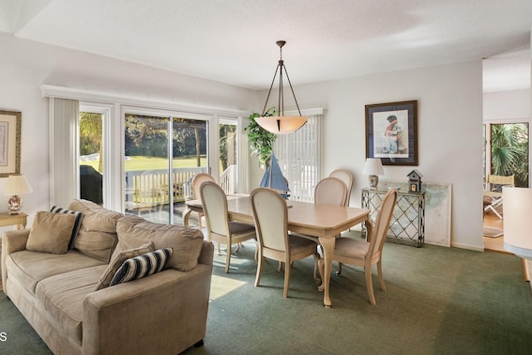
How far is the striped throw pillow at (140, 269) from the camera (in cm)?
194.9
